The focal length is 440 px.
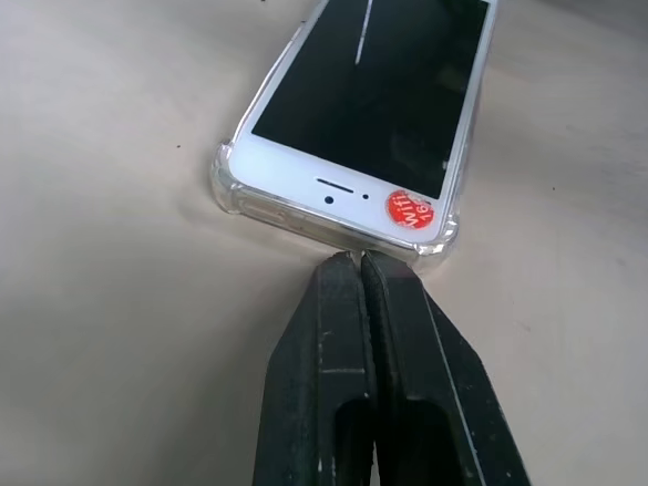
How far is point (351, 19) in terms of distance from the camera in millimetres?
137

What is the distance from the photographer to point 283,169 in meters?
0.11

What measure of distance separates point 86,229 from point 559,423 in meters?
0.12

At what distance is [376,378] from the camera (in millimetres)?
60

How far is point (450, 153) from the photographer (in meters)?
0.12

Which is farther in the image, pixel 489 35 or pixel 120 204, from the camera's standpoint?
pixel 489 35

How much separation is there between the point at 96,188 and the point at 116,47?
0.05 metres

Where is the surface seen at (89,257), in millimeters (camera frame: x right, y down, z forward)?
(-54, 3, 99)

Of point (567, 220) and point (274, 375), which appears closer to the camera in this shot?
point (274, 375)

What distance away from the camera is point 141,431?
82 mm

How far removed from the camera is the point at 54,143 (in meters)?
0.11

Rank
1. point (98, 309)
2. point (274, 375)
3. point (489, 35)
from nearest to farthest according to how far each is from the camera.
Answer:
point (274, 375)
point (98, 309)
point (489, 35)

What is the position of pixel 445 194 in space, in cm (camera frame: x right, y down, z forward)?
(3.1, -1.2, 11.2)

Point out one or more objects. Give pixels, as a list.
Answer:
- clear plastic phone case [227,182]

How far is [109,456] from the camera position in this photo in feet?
0.26

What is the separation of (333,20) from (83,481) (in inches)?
5.29

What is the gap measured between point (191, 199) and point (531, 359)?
0.302 ft

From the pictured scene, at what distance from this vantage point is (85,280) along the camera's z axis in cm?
9.6
